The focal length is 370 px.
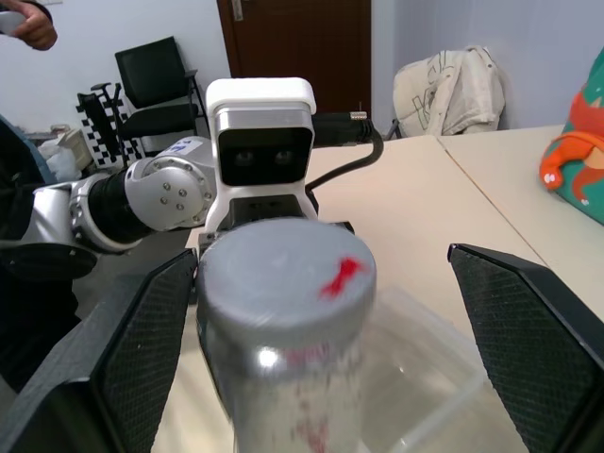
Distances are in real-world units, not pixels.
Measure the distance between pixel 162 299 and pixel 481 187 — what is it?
53.1 centimetres

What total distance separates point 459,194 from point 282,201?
0.395 meters

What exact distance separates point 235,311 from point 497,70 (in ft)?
4.254

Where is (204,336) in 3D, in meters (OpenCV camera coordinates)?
(-0.024, 0.028, 0.096)

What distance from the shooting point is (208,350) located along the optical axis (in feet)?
0.315

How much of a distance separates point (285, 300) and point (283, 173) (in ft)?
0.342

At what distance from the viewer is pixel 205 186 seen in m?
0.255

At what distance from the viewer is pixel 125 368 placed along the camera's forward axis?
0.061 meters

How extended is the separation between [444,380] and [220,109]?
0.263 meters

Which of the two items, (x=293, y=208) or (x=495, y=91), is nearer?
(x=293, y=208)

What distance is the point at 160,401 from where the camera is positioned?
0.074 meters

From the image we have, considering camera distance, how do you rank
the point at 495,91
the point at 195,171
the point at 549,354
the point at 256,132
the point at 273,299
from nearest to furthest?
the point at 549,354 < the point at 273,299 < the point at 256,132 < the point at 195,171 < the point at 495,91

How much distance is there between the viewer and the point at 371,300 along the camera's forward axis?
9.2cm

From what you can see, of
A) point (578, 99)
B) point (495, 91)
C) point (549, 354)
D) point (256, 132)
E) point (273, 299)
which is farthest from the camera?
point (495, 91)

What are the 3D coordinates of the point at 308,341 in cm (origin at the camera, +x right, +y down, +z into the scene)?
(0.2, 2.5, 8.2)

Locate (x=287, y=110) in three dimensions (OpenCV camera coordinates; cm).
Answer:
(-0.5, -4.8, 15.3)

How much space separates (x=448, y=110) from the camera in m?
1.177

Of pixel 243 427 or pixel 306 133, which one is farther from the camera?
pixel 306 133

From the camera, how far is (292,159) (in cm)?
17.2

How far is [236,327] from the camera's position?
8.4 cm

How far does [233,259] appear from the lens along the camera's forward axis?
100 mm

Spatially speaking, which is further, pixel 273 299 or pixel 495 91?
pixel 495 91

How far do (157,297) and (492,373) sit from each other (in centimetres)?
7.4
